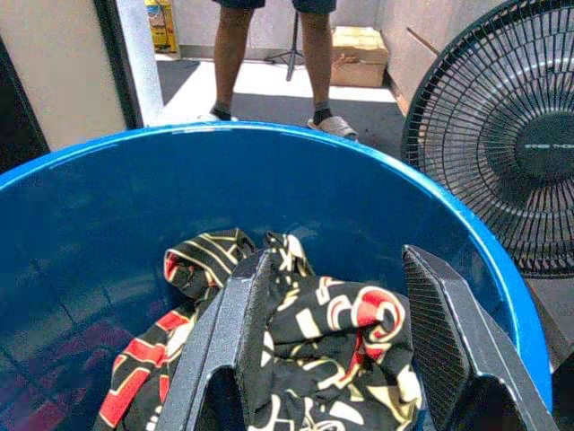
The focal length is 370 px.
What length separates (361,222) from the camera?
31.6 cm

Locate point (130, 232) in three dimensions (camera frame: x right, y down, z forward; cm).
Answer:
(-13.5, 1.1, 31.2)

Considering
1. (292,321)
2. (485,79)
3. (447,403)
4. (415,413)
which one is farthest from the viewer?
(485,79)

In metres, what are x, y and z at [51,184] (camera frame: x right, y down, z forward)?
(-0.160, -0.023, 0.247)

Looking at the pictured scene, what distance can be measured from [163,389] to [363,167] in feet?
0.816

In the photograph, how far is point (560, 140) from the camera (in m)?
0.418

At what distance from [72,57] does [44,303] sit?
786 mm

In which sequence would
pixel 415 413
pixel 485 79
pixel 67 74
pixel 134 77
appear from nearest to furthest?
pixel 415 413, pixel 485 79, pixel 67 74, pixel 134 77

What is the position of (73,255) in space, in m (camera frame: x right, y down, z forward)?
(-0.161, 0.027, 0.275)

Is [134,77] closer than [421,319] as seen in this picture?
No

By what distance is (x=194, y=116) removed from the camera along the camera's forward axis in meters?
1.513

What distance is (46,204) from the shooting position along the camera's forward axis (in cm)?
24.7

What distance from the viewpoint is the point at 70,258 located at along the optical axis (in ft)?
0.895

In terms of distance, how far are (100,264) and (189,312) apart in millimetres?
112

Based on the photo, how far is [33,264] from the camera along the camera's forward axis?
0.803ft

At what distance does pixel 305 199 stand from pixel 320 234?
3.7 centimetres

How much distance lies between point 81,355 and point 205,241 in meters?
0.137

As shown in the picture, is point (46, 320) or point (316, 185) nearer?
point (46, 320)

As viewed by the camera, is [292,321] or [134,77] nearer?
[292,321]

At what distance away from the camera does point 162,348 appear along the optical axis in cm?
34.8

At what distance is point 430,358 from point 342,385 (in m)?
0.206

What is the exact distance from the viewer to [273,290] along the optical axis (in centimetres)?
32.7

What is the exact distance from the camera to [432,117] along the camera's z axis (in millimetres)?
451
